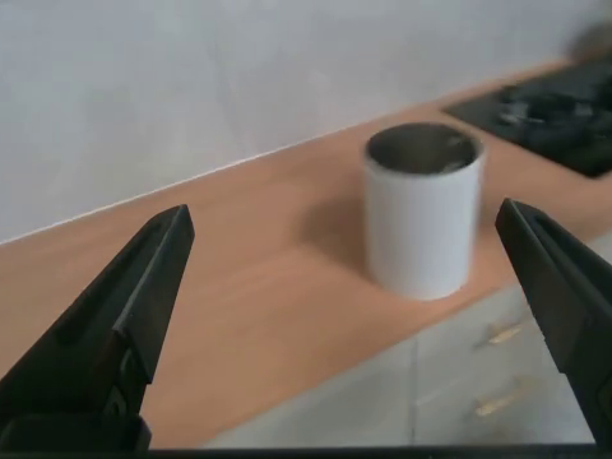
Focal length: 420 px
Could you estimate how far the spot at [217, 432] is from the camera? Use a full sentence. The spot at [217, 432] has a depth from the camera of 46.4 centimeters.
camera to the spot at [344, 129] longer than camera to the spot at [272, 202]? Yes.
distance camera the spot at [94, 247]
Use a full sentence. From where the picture was taken, the spot at [94, 247] is about 75.3 centimeters away.
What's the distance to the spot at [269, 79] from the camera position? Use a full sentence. The range from the camera to the spot at [269, 79] is 87.2 centimeters.
